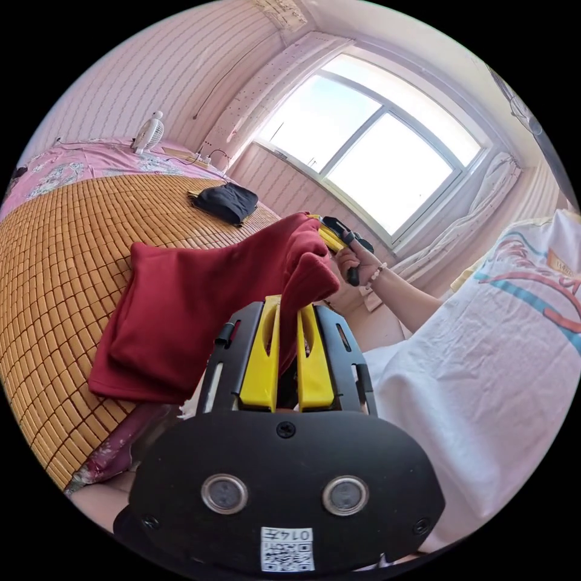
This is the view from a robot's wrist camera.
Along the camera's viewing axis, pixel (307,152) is 1.37 meters out.
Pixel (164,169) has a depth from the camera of 0.61 meters.
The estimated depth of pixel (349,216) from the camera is 1.45 meters.
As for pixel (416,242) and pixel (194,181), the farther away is pixel (416,242).
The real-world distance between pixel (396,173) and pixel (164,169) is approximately 1.89 meters.
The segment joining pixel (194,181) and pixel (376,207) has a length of 1.57 meters.
